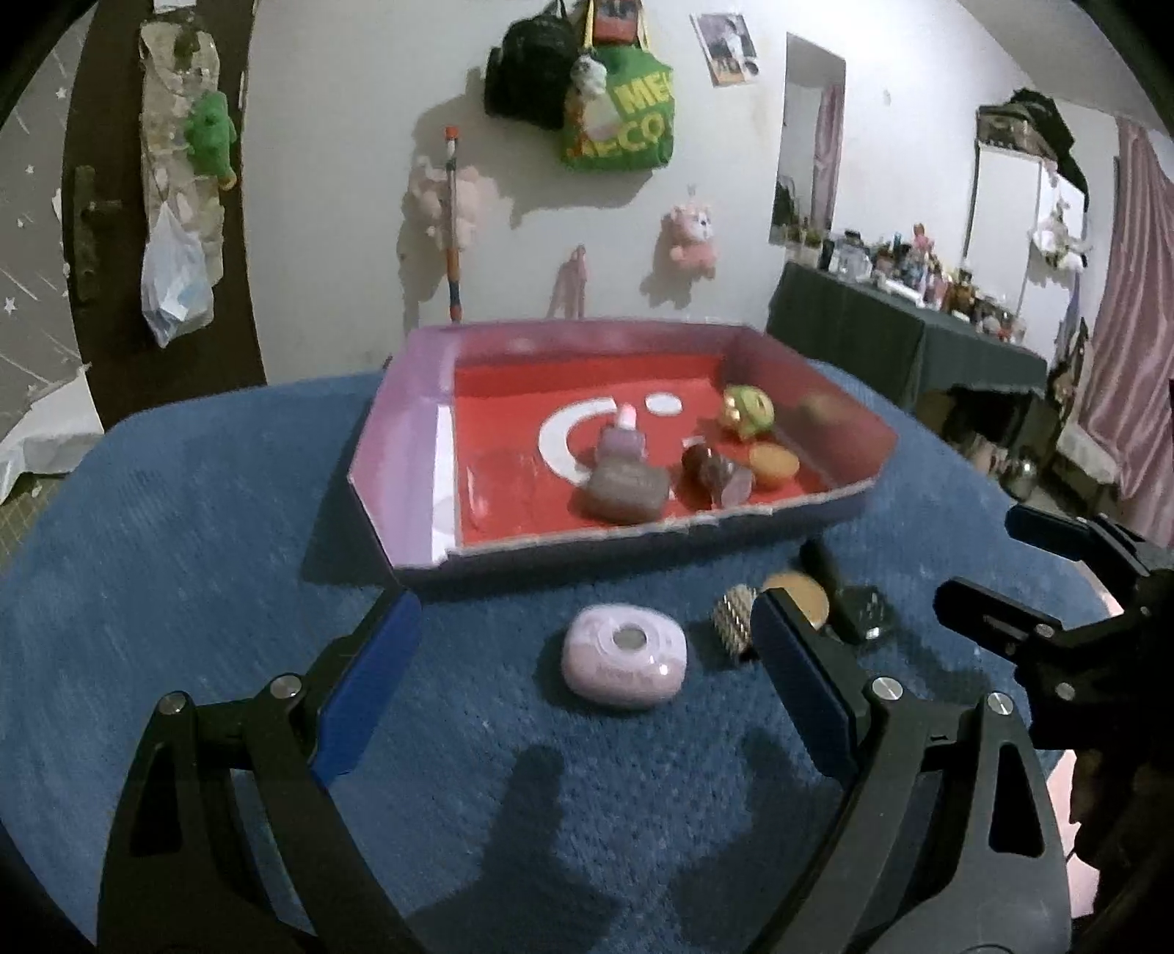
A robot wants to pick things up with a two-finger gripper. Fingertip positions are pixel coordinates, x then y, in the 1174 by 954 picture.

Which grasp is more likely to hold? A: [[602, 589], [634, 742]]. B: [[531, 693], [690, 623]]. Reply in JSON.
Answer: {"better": "B", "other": "blocked"}

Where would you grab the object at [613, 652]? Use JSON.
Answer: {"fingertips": [[538, 657], [705, 669]]}

